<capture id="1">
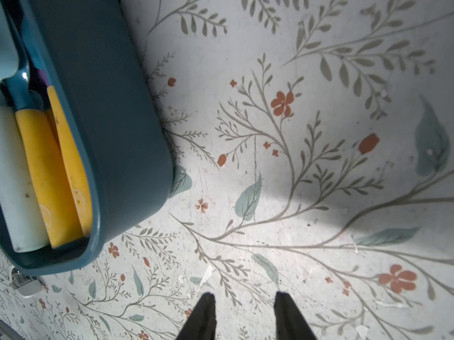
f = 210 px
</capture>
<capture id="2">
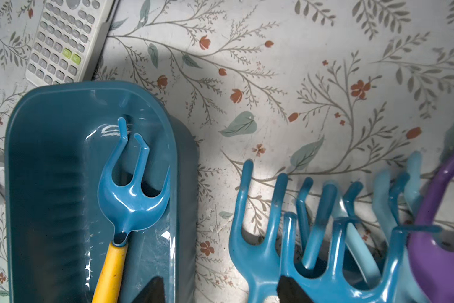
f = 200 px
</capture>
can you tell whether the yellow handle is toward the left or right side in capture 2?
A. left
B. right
A
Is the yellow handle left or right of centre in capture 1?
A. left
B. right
A
